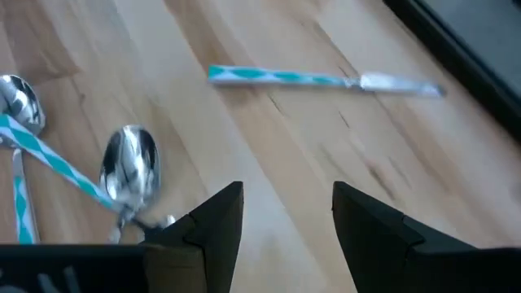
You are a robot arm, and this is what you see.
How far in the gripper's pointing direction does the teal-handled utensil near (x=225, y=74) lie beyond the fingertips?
5.1 inches
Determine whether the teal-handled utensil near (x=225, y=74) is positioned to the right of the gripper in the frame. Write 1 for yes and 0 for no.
0
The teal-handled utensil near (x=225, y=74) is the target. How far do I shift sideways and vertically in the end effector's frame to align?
1.7 inches to the left, then 1.4 inches up
